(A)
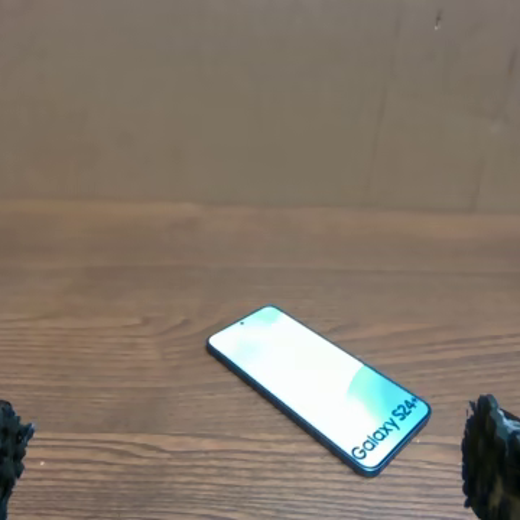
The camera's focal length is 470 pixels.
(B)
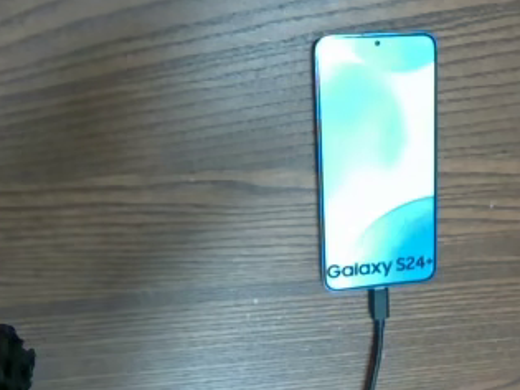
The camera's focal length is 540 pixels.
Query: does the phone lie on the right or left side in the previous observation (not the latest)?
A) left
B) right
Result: B
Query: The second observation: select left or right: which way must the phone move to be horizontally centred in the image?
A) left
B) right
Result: A
